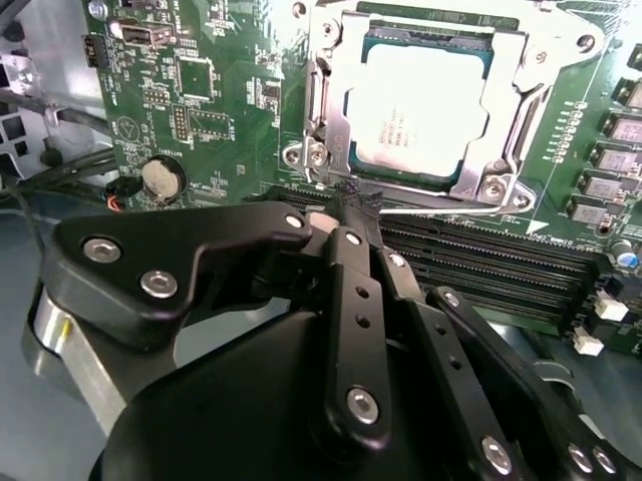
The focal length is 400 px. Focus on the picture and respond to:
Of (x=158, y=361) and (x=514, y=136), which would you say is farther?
(x=514, y=136)

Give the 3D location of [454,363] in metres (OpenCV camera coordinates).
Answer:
(0.029, 0.027, 0.084)

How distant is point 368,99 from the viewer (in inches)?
5.64

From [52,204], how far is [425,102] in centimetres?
22.7

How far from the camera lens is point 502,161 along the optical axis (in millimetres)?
145

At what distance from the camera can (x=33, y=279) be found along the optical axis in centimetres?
19.2

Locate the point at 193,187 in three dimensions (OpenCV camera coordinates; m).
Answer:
(-0.063, -0.025, 0.198)

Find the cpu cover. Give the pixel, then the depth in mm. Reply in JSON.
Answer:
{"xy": [509, 96], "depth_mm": 131}

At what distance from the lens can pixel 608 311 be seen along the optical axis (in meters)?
0.15

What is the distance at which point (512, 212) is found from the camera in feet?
0.51

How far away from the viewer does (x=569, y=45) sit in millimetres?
122

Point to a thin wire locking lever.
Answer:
(470, 208)

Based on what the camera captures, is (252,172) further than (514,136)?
Yes

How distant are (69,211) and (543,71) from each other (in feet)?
0.83

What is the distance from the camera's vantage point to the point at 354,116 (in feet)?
0.49

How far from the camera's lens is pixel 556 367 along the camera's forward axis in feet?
0.55

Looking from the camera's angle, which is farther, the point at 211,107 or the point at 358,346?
the point at 211,107

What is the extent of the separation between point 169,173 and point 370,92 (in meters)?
0.10
